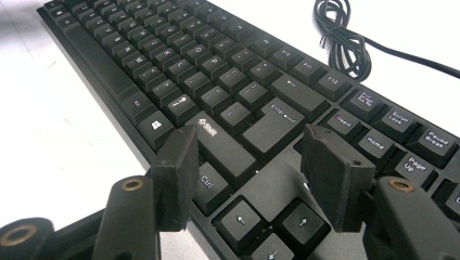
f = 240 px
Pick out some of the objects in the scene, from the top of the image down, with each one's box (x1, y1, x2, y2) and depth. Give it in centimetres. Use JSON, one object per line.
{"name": "black keyboard", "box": [38, 0, 460, 259], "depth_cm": 17.2}
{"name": "black coiled cable", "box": [314, 0, 460, 81], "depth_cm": 18.2}

